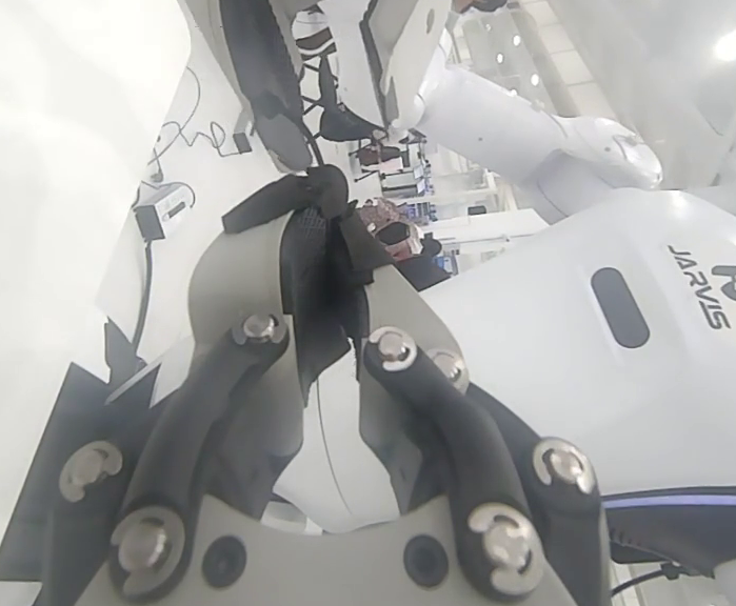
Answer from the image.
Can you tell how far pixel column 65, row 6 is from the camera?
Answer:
42.4 centimeters
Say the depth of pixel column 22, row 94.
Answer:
37.5 centimeters
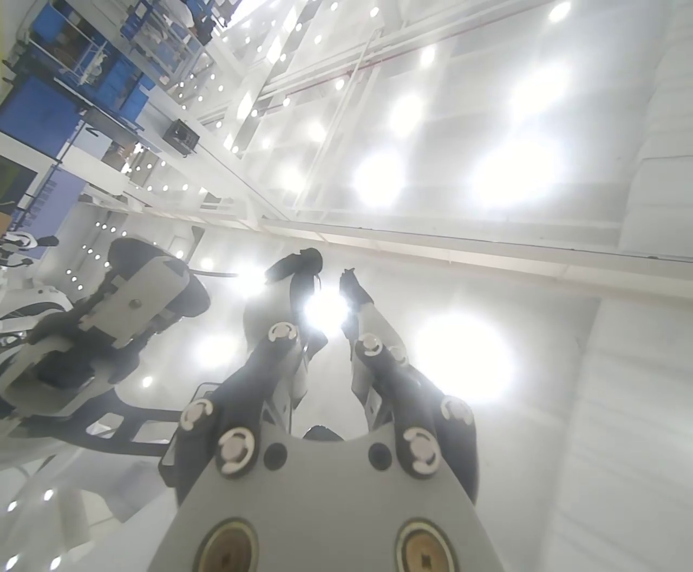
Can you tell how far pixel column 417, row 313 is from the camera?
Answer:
260.2 centimeters
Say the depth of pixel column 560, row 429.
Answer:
168.7 centimeters
